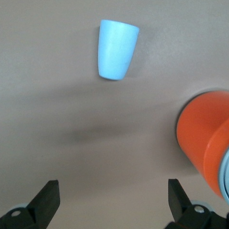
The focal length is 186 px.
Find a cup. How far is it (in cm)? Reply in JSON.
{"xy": [117, 49], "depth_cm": 35.1}
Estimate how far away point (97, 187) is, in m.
0.501
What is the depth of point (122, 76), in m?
0.386
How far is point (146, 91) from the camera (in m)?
0.436
